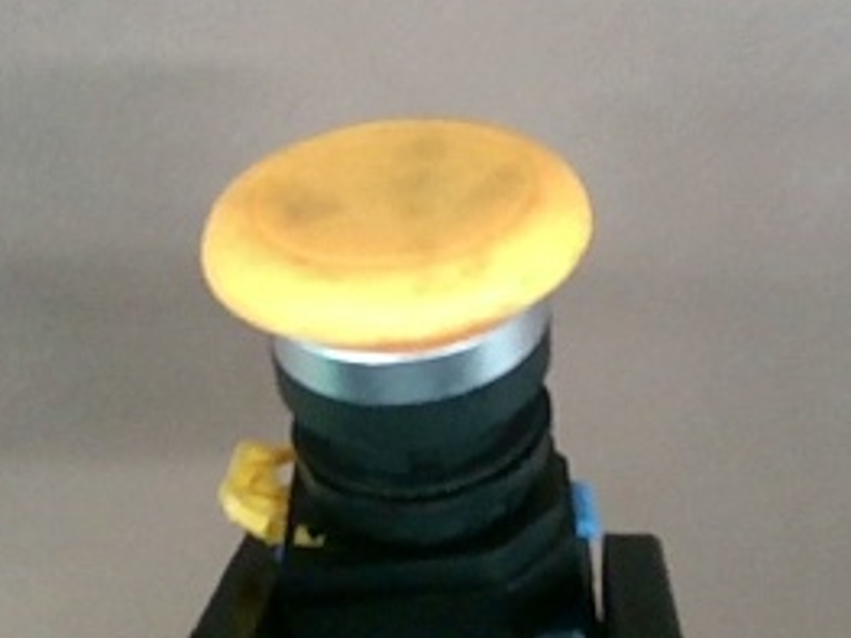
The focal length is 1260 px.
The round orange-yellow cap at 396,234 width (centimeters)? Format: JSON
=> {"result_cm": 3.8}
